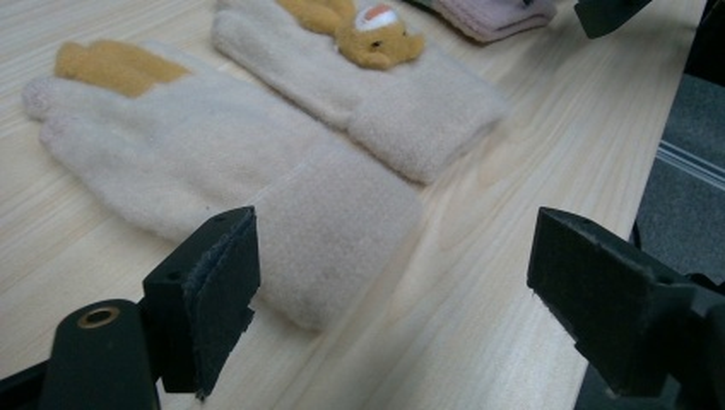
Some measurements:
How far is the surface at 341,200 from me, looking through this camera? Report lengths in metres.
0.149 m
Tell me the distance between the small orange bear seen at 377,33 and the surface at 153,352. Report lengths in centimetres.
18.4 cm
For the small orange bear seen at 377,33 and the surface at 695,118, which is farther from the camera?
the surface at 695,118
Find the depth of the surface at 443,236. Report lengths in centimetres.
16.3 cm
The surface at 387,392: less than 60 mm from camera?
no
